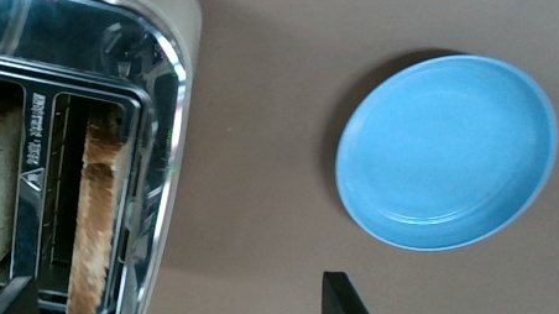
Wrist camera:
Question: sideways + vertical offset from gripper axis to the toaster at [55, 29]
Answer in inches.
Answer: You'd move 2.6in to the left and 3.6in up.

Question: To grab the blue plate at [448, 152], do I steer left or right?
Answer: Should be right.

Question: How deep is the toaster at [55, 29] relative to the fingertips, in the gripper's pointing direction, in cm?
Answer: 7.6cm forward.

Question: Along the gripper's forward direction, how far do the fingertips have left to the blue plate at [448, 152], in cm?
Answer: 28.8cm ahead.

